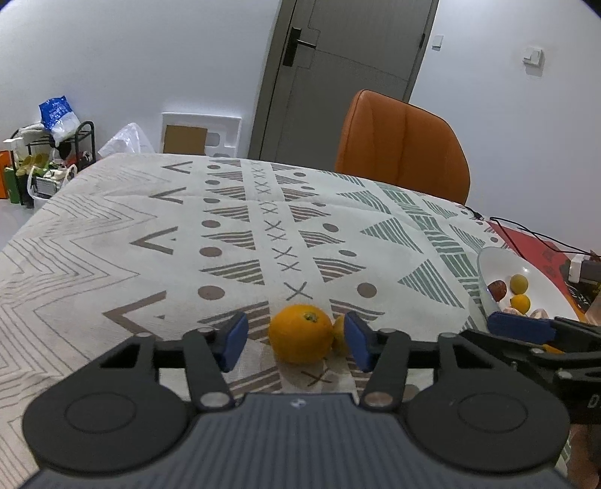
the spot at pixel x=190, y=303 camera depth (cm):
17.9
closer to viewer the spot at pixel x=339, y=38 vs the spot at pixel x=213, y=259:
spot at pixel x=213, y=259
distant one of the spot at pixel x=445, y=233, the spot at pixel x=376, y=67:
spot at pixel x=376, y=67
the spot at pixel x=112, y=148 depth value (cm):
117.0
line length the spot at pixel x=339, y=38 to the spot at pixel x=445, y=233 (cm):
143.9
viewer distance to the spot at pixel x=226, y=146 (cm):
150.9
